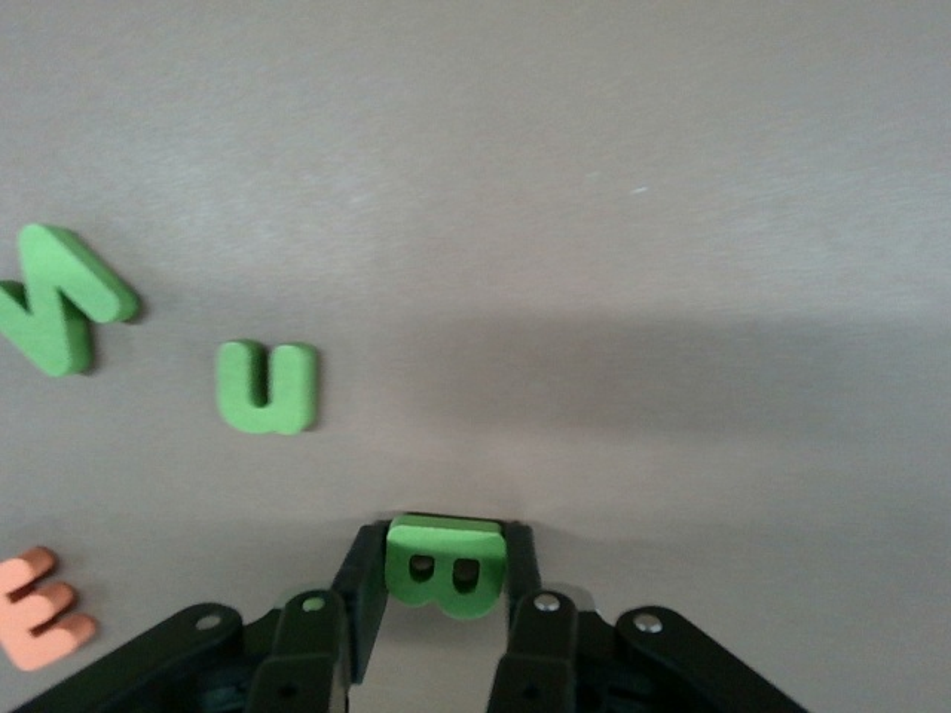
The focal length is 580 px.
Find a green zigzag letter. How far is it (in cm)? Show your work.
Location: (58, 315)
Edge pixels: (13, 344), (96, 254)
Size in the image = sqrt((96 - 13)^2 + (344 - 254)^2) = 122 px
Physical size ≈ 3.2 cm
Depth = focal length * physical size / size in the image = 580 * 3.2 / 122 = 15.2 cm
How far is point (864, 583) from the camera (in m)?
0.159
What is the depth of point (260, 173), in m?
0.150
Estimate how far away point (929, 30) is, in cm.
13.9
